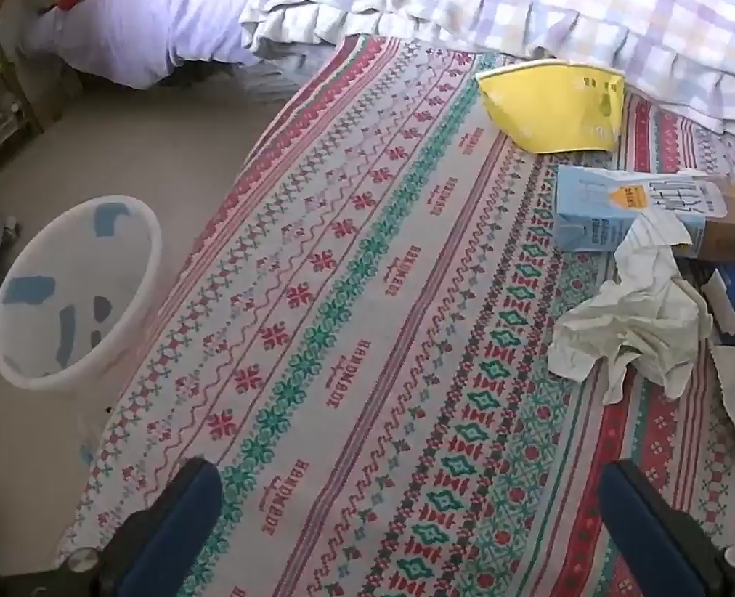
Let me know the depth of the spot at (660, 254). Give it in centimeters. Approx. 20.5 cm
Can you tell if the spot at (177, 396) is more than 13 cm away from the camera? Yes
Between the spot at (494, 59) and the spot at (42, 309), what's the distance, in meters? Approx. 0.486 m
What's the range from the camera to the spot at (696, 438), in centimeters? Approx. 18.5 cm
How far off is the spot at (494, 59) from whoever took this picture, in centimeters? Approx. 37.0 cm
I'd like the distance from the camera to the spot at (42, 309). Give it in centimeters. Approx. 34.2 cm
